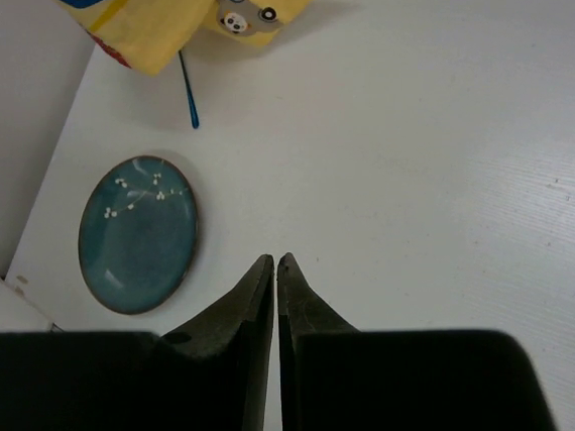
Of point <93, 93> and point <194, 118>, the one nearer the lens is point <194, 118>.
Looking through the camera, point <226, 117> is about twenty-one inches away.
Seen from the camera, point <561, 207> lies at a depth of fourteen inches.
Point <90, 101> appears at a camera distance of twenty-six inches.
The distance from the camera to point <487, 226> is fifteen inches.
